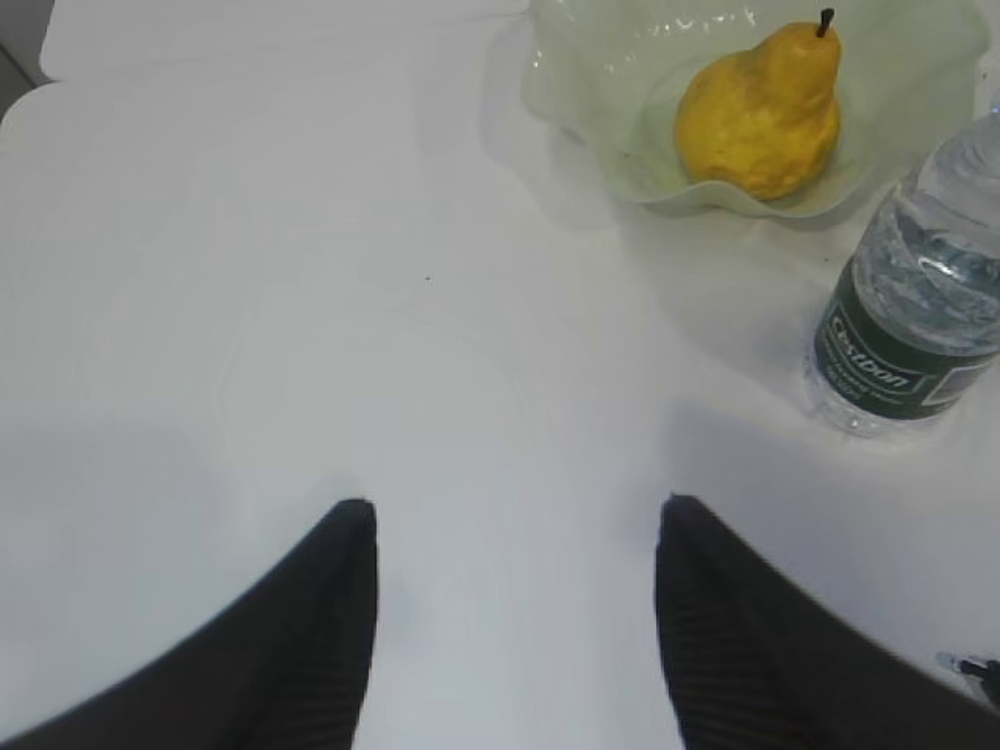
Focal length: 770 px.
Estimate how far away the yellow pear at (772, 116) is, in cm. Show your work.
Real size ≈ 6.7 cm
Edges: (740, 52), (805, 183)
Size in pixels = √((805 − 740)² + (183 − 52)²) = 146 px
Depth = focal length × real size / size in pixels = 770 × 6.7 / 146 = 35.3 cm
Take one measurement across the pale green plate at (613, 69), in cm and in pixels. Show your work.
Real size ≈ 19.9 cm
Edges: (532, 109), (972, 109)
Size in pixels = 972 − 532 = 440 px
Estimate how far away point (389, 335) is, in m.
0.375
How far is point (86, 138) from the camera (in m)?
0.463
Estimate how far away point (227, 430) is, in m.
0.360
